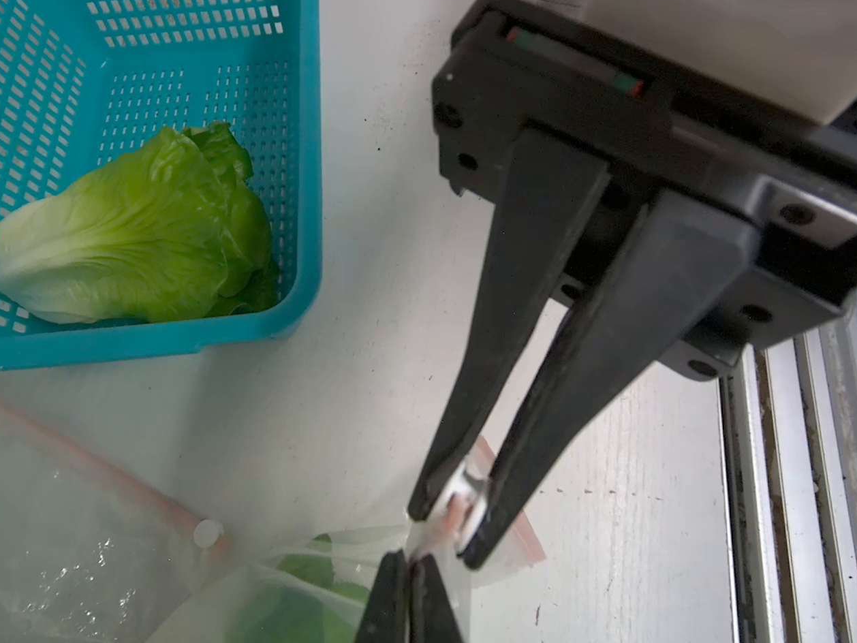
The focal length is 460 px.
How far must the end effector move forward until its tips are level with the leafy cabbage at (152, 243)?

20.3 centimetres more.

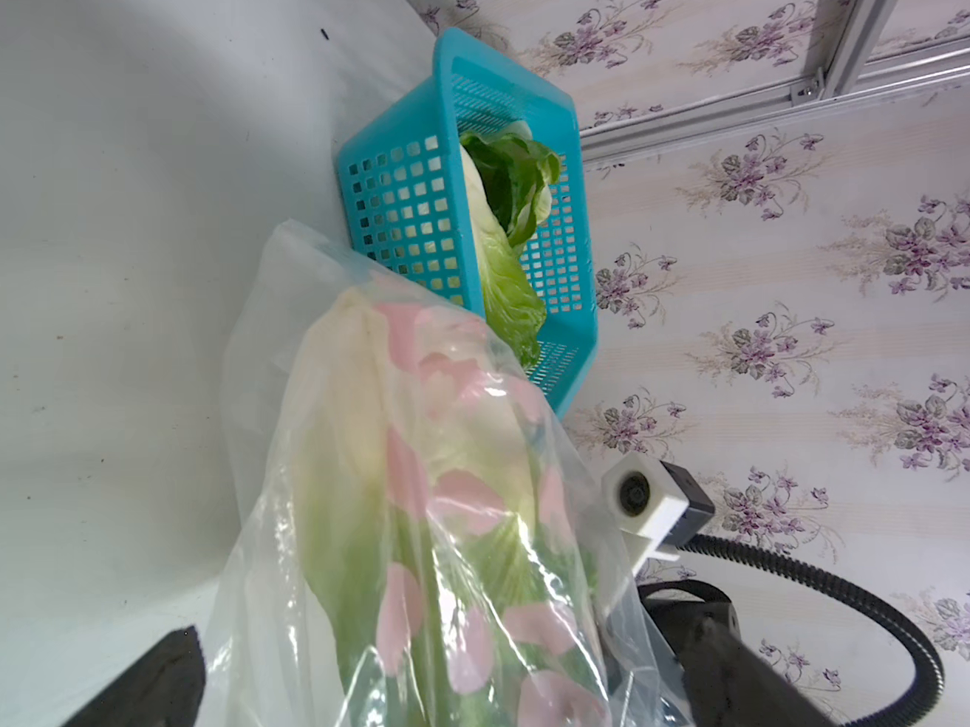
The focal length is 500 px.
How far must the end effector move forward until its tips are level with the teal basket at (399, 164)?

25.6 centimetres more.

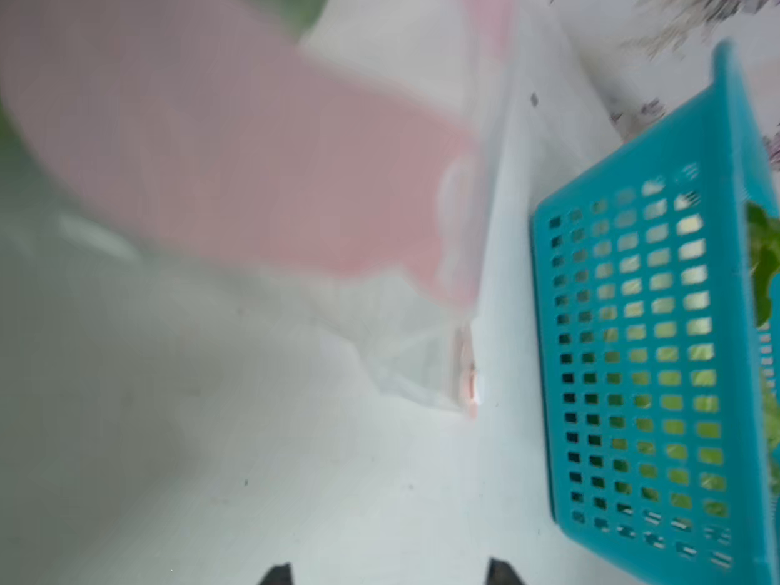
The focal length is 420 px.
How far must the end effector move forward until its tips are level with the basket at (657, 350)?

11.5 centimetres more.

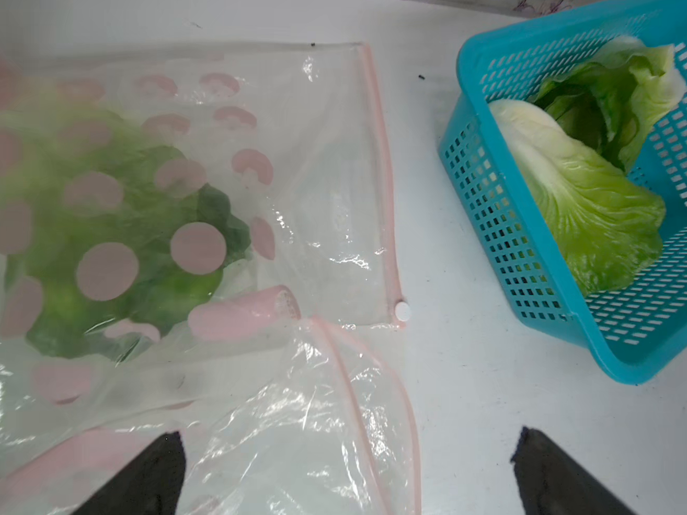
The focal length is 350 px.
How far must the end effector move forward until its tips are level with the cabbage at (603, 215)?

20.5 centimetres more.

